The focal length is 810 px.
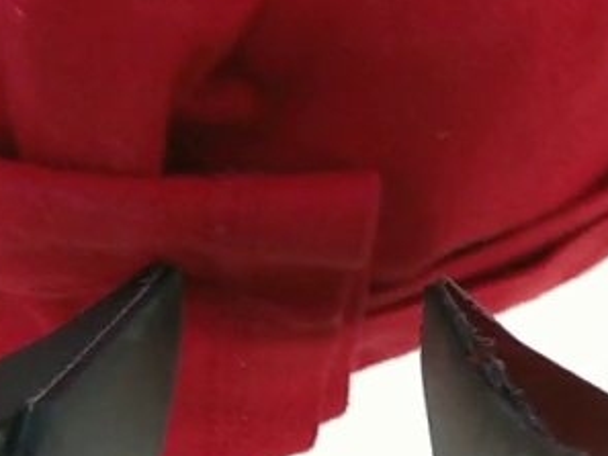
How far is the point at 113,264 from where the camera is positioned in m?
0.144

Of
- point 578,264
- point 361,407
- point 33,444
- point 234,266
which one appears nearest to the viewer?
point 33,444

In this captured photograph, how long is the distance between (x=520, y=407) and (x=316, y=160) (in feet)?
0.233

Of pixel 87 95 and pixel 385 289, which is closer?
pixel 87 95

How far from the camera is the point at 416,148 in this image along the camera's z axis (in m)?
0.143

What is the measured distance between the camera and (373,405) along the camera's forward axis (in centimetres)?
23.5

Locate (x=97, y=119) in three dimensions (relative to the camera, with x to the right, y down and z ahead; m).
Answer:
(-0.033, -0.018, 0.130)

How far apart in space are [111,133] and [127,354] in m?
0.039

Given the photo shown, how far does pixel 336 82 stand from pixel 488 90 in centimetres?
2.6

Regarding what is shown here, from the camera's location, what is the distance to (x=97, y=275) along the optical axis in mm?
146

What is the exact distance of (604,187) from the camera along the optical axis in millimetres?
165

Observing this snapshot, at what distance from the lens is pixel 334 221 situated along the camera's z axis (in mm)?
142

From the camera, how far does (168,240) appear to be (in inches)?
5.52

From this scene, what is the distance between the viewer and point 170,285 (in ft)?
0.456

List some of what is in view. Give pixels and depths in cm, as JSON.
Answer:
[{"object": "shirt", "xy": [492, 7], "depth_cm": 12.8}]

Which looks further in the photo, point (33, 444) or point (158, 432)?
point (158, 432)

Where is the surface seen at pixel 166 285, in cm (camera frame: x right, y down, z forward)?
(-2.3, 1.0, 13.7)
